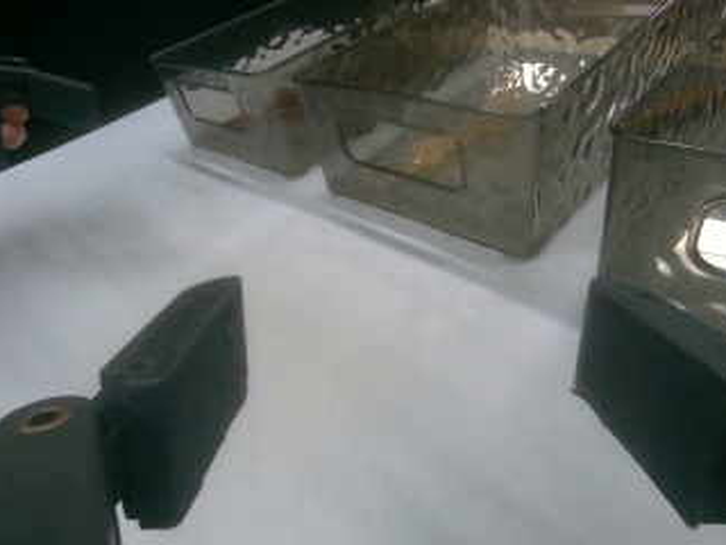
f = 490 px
Operator: What's the range from the camera to the spot at pixel (509, 119)? Use a full sentence.
Robot: From where the picture was taken, the spot at pixel (509, 119) is about 19.7 centimetres away.
Operator: Which one is deeper in the image, the spot at pixel (586, 221) or the spot at pixel (94, 257)? Use a full sentence.
Robot: In this photo, of the spot at pixel (94, 257) and the spot at pixel (586, 221), the more distant one is the spot at pixel (94, 257).
Operator: Is the spot at pixel (622, 64) nearer to the point the photo was taken from than the spot at pixel (80, 162)? Reply YES or NO.
Robot: YES.
